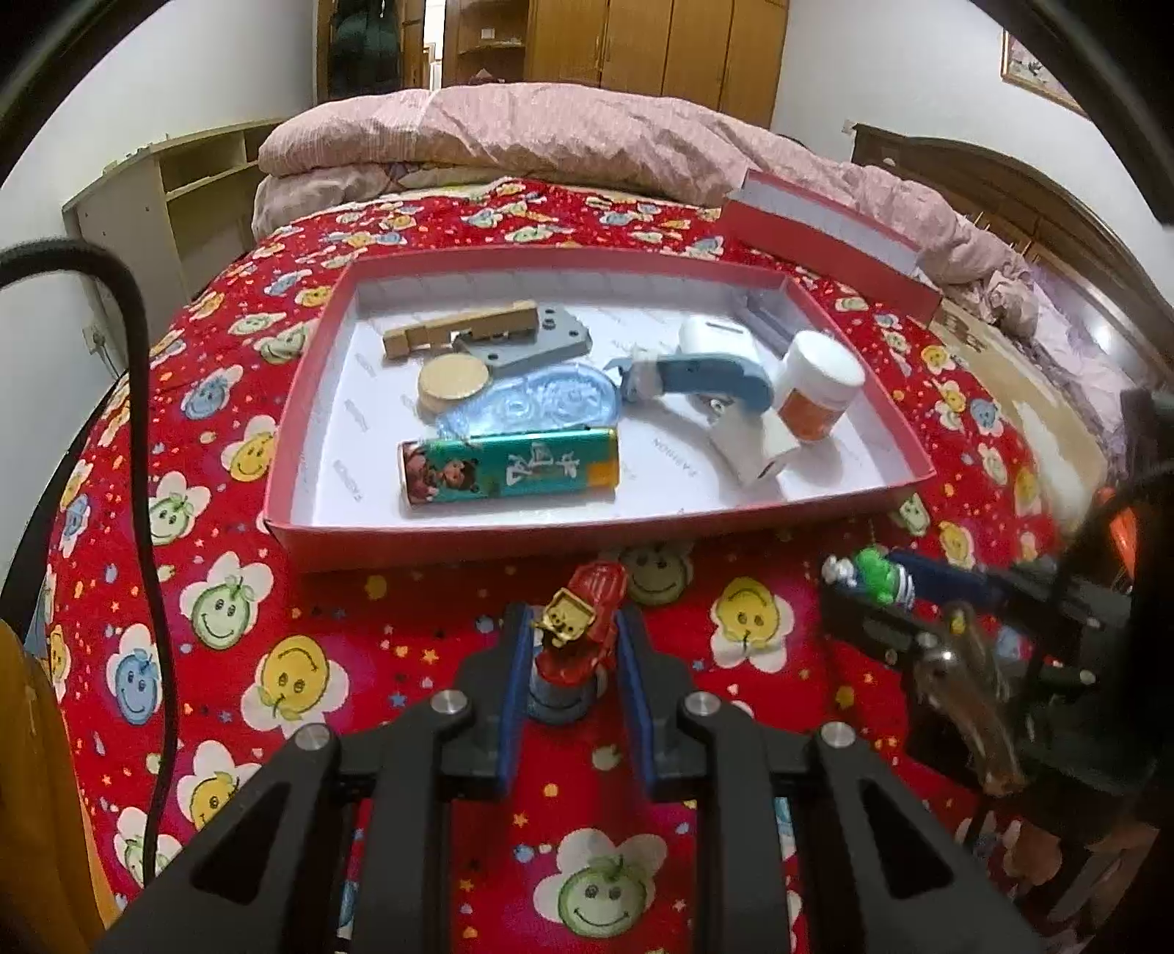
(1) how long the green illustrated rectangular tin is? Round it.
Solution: 3 inches, roughly.
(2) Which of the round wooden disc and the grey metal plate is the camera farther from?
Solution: The grey metal plate is the farther one.
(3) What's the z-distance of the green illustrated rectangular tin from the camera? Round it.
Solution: Maybe 6 inches.
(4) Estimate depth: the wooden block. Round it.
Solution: Somewhere near 8 inches.
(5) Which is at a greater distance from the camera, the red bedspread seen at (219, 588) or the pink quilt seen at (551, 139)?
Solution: The pink quilt is farther.
